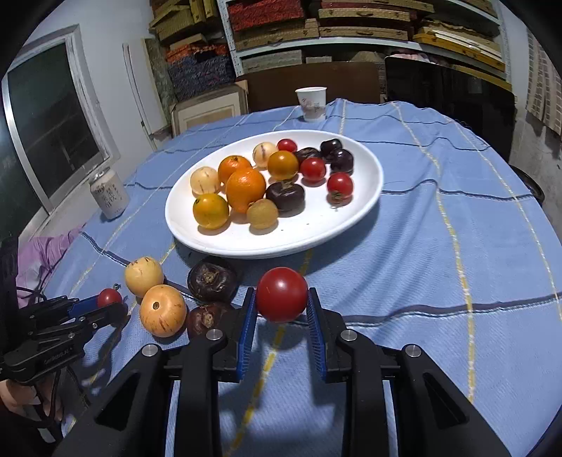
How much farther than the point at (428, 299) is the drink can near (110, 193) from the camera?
Roughly 16.1 centimeters farther from the camera.
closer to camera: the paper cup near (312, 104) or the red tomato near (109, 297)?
I'd say the red tomato.
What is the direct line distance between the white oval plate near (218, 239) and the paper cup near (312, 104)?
Somewhere around 40.5 centimeters.
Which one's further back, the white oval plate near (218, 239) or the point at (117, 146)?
The point at (117, 146) sits farther back.
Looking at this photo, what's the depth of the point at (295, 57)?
Maybe 99.3 centimeters.
